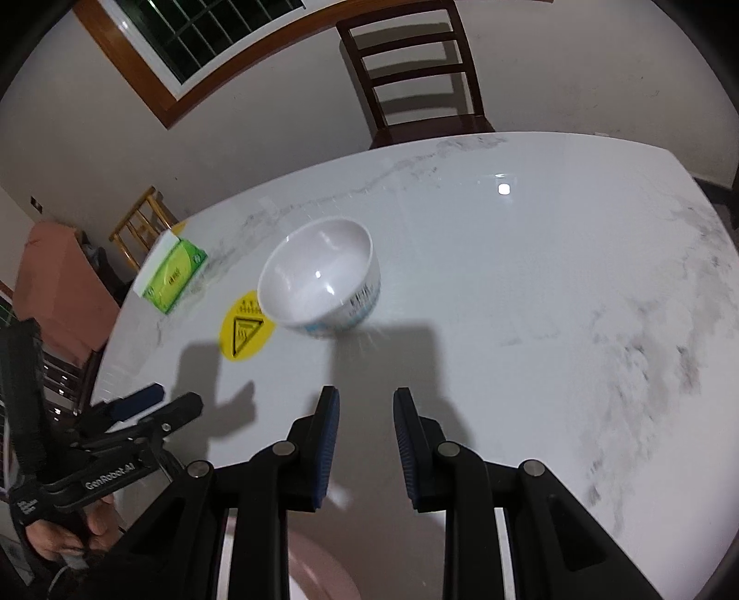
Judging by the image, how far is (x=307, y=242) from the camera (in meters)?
0.260

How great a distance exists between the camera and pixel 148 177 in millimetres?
1013

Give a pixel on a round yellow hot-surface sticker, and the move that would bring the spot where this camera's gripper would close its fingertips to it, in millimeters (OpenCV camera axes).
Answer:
[243,333], offset (-144, -19, 184)

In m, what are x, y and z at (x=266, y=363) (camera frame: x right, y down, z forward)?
(-0.101, 0.046, 0.278)

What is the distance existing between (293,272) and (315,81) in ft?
2.881

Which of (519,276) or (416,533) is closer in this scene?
(416,533)

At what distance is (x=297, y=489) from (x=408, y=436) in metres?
0.039

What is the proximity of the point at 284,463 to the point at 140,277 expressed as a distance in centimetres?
50.1

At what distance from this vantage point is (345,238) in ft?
0.852

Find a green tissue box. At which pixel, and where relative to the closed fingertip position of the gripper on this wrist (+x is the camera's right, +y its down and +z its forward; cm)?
(172, 273), offset (-32.6, -11.4, 26.9)

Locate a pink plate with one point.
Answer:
(319, 576)

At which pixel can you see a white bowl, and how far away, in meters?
(319,281), 0.286 meters

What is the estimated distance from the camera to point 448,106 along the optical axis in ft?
2.433

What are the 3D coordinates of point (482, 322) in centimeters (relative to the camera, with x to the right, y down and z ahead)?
(9.6, 0.3, 21.7)

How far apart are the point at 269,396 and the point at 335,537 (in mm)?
146

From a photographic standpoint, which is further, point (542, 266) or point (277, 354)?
point (277, 354)

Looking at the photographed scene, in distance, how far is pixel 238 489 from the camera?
62 mm

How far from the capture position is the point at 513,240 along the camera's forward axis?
0.241 m

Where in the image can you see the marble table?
(530, 300)

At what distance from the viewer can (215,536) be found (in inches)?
1.92

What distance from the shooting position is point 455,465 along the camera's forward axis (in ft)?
0.223

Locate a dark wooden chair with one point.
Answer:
(415,69)
